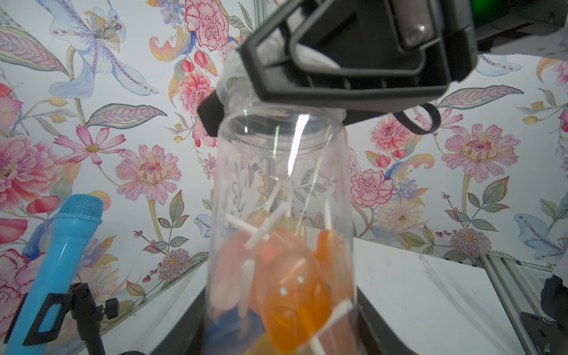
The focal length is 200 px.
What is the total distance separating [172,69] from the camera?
54.0 cm

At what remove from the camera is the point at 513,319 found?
39.6 centimetres

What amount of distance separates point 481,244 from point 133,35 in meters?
1.056

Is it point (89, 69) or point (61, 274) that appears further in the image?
point (89, 69)

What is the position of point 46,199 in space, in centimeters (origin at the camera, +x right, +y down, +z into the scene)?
(-42.8, 4.5, 36.2)

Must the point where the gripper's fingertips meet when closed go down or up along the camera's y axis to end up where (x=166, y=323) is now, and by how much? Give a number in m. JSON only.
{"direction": "down", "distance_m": 0.254}

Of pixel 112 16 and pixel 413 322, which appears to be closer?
pixel 413 322

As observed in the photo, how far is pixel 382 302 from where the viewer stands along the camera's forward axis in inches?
17.70

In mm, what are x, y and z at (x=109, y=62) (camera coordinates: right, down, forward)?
(-370, -222, 427)

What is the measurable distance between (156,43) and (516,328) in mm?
970

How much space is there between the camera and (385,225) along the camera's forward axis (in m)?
0.711

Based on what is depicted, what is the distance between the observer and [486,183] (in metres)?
0.548

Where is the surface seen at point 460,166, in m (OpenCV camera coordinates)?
(0.514, -0.018, 0.569)

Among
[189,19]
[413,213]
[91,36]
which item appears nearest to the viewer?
[91,36]

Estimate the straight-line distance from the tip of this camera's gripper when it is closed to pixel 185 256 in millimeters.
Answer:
610

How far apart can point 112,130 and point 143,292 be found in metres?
0.380

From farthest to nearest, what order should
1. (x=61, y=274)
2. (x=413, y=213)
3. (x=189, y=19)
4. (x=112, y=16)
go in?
(x=413, y=213)
(x=189, y=19)
(x=112, y=16)
(x=61, y=274)

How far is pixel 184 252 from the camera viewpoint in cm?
59.7

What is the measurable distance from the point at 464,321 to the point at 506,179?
0.372 metres

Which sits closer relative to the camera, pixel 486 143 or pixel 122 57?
pixel 122 57

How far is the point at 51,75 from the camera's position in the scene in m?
0.358

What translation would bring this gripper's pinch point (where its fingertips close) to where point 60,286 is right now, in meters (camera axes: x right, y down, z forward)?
(-0.270, 0.079, 0.148)

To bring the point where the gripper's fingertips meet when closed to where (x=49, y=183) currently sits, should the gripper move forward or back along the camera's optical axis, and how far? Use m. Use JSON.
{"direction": "forward", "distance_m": 0.267}

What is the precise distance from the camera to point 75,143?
1.278 ft

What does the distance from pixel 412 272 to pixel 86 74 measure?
86.5 cm

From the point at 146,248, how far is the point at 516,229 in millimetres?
978

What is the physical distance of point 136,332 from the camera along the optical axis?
0.414 metres
